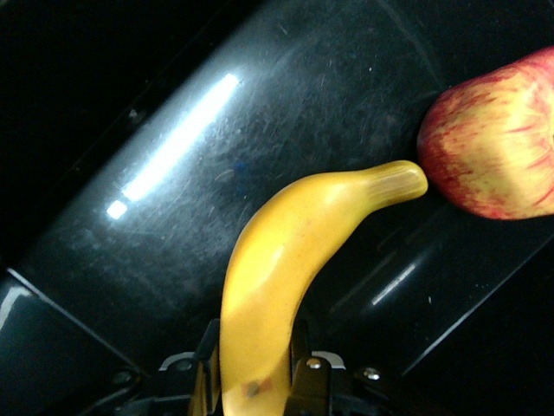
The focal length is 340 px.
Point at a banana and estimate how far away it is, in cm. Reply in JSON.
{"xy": [286, 261], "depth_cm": 13.3}
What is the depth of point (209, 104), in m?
0.17
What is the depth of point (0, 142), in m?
0.12
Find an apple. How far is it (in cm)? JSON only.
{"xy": [493, 147], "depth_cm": 13.1}
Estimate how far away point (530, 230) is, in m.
0.20
